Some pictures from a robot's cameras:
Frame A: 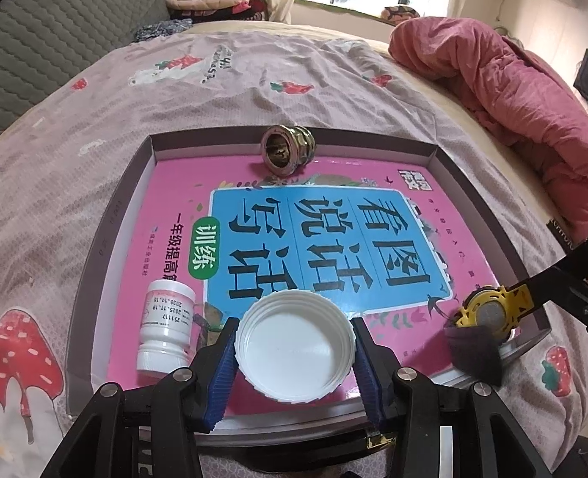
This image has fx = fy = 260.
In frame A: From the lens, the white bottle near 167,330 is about 103 millimetres away.
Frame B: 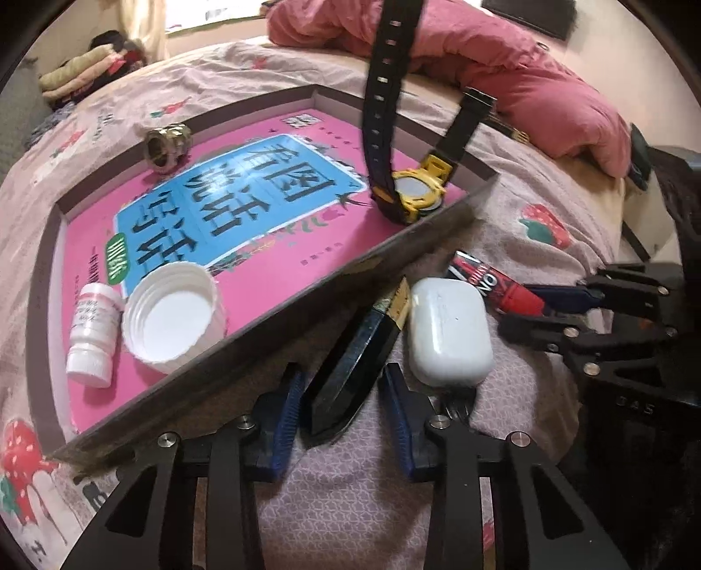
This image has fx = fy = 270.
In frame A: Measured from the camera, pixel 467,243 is 198 millimetres away.
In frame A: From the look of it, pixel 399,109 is 407 millimetres from the camera.
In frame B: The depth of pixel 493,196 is 192 millimetres.
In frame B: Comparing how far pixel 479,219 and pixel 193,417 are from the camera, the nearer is pixel 193,417.
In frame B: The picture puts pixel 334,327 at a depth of 127 millimetres.
